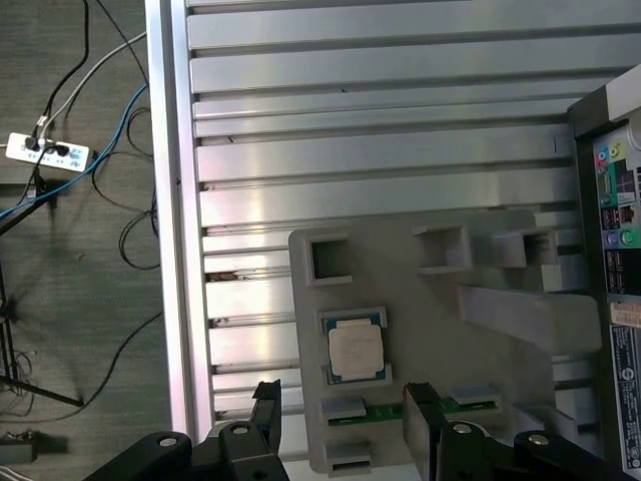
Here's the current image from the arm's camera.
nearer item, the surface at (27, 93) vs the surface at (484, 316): the surface at (484, 316)
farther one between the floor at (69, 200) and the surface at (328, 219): the floor at (69, 200)
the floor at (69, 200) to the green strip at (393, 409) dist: 117.7 cm
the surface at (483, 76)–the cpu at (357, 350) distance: 26.7 cm
